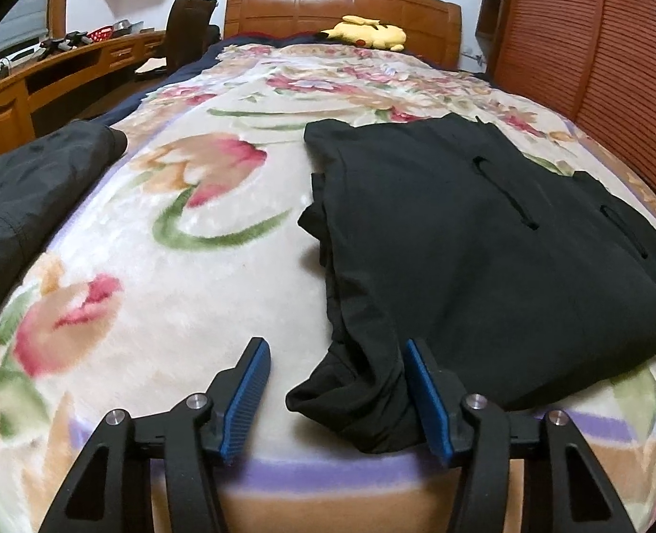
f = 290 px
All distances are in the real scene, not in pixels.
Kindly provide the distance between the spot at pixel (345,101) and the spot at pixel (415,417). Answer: Close to 47.0 centimeters.
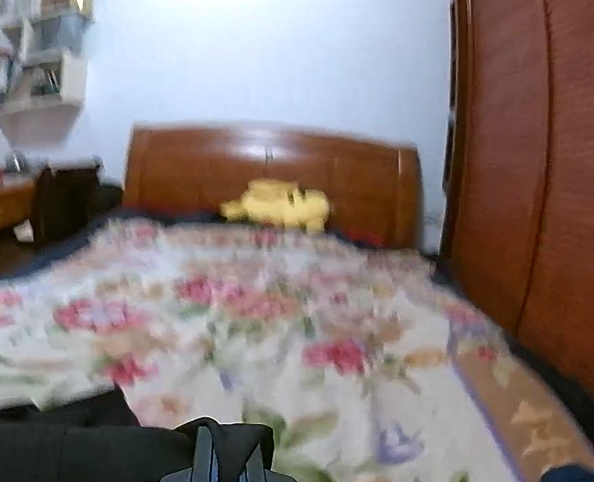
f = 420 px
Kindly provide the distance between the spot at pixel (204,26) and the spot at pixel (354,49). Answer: Close to 73.0 centimeters.
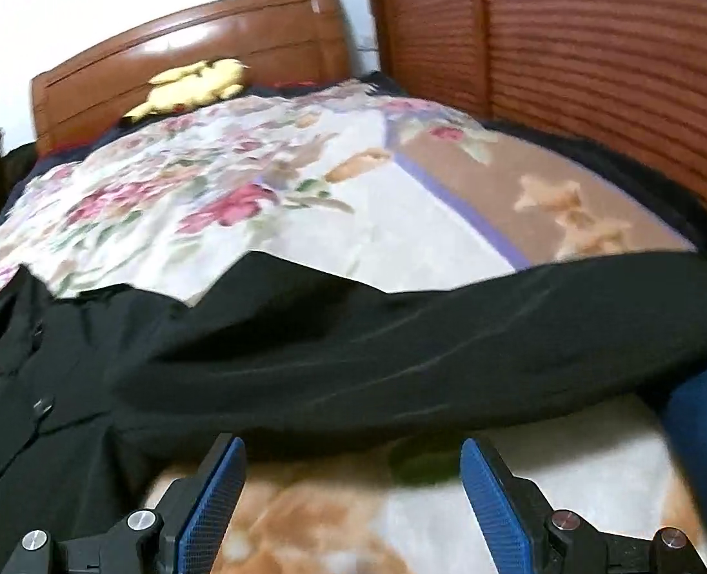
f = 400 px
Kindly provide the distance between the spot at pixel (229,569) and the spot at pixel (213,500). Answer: Close to 11.9 centimeters.
